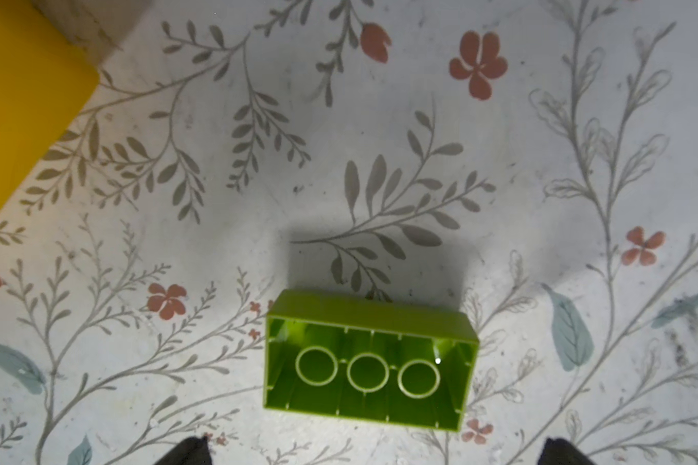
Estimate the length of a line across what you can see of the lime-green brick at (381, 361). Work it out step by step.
Real size ≈ 6.5 cm
Endpoints: (266, 347), (471, 372)
Size in the image = sqrt((471 - 266)^2 + (372 - 347)^2) = 207 px
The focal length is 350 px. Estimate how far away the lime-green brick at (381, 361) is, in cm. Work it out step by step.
Distance from the camera = focal length * real size / size in the image = 350 * 6.5 / 207 = 11.0 cm
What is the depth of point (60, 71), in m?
0.078
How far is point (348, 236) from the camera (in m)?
0.118
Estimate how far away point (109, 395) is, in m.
0.137
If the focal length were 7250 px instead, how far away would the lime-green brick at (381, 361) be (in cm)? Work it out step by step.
Distance from the camera = focal length * real size / size in the image = 7250 * 6.5 / 207 = 227.7 cm
